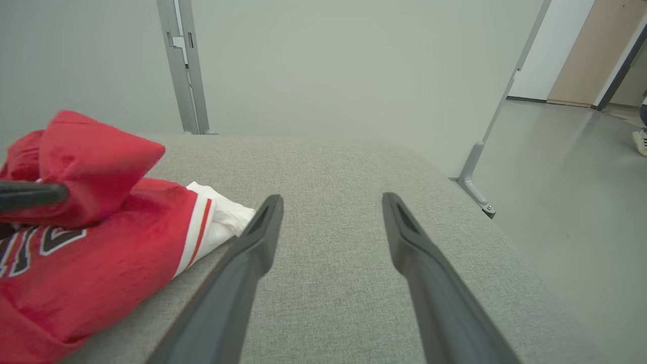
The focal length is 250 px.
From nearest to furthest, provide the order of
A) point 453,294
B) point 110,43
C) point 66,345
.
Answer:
point 453,294 < point 66,345 < point 110,43

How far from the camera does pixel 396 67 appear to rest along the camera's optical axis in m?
0.746

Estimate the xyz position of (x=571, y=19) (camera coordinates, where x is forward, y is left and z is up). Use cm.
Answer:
(276.3, -293.5, 191.6)

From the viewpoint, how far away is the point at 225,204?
232mm

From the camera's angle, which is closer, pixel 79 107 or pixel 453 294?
pixel 453 294

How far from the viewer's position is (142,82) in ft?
2.161

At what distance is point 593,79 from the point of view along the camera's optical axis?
313.6cm

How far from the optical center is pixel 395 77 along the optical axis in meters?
0.762

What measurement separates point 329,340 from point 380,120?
2.458 ft

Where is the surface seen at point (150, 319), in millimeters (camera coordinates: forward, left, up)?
(176, 126, -100)

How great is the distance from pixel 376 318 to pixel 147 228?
18.9 cm

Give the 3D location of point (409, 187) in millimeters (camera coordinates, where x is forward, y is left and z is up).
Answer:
(367, -127, -9)

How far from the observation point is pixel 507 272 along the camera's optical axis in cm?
25.6

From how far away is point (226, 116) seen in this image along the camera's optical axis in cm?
75.5

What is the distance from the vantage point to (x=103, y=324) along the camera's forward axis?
0.151 metres

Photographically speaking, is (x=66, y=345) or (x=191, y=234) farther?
(x=191, y=234)

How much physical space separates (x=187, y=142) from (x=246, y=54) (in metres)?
0.383

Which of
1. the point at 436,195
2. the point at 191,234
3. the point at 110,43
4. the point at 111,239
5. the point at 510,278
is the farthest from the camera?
the point at 110,43

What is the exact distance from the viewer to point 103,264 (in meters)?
0.156

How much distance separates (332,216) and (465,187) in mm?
912

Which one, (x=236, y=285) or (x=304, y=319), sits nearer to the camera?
(x=236, y=285)

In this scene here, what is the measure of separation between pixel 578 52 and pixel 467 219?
4.313m

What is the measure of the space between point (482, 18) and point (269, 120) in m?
0.694
